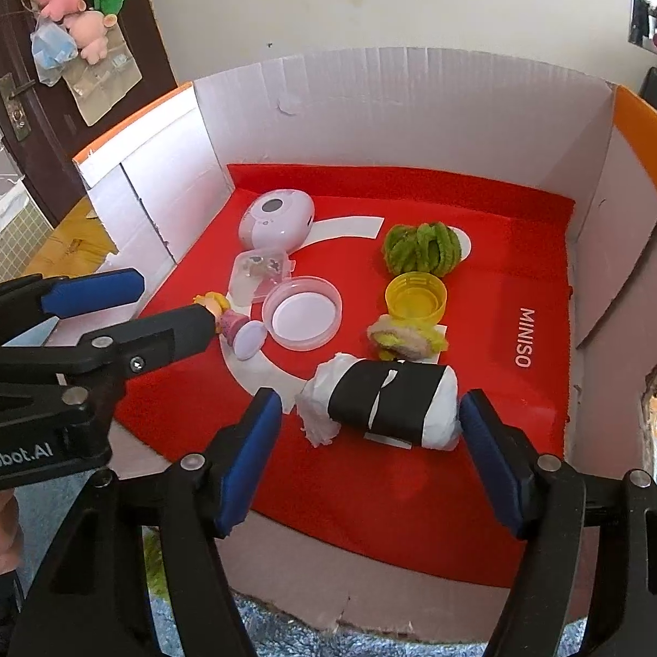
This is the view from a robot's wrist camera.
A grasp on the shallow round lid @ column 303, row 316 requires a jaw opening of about 1.4 inches.
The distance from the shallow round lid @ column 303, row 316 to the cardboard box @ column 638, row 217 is 6.5 inches.
